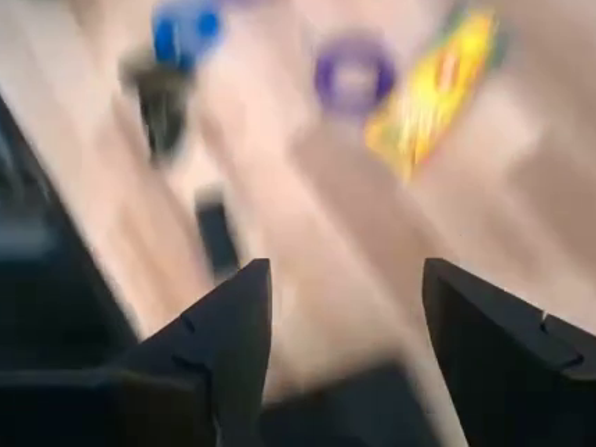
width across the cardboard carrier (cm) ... Not in this picture
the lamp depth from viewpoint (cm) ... No lamp in this image
pixel of the yellow packet ... (432, 86)
